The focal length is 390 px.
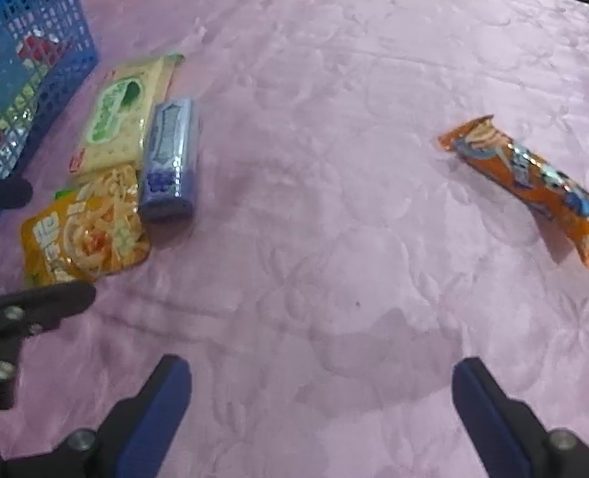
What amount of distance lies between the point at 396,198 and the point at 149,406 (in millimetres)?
149

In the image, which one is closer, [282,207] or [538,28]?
[282,207]

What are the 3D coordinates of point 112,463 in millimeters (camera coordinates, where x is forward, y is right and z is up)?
(62, -37, -44)

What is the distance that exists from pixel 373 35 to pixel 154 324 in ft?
0.801

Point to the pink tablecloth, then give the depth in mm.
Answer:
(351, 80), 234 mm

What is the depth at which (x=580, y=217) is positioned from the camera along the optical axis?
0.140m

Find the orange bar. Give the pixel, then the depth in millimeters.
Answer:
(534, 191), 161 millimeters

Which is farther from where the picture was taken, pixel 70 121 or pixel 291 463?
pixel 70 121

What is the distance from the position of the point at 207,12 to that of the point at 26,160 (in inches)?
7.91

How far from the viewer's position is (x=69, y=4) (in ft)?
0.738

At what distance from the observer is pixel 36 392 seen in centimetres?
15.9

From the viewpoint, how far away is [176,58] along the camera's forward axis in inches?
10.40

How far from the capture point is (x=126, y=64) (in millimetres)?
255

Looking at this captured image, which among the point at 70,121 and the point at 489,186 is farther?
the point at 70,121

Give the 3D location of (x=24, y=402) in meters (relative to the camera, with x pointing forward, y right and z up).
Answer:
(0.156, -0.146, -0.084)

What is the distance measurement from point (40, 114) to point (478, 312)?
31.7 cm

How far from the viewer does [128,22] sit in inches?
12.71

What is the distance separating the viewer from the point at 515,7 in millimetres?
276

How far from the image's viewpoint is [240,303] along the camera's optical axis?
0.559 ft
